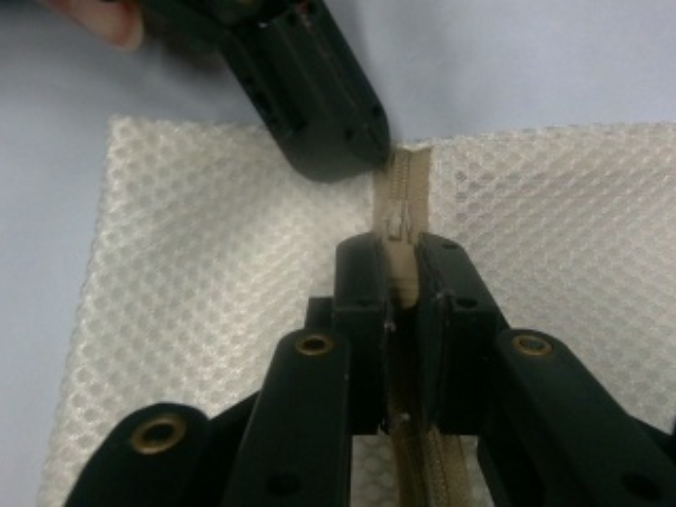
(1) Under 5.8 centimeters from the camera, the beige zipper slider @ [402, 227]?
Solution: nope
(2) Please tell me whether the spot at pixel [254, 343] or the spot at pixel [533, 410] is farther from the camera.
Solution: I think the spot at pixel [254, 343].
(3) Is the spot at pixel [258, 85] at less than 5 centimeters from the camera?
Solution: nope
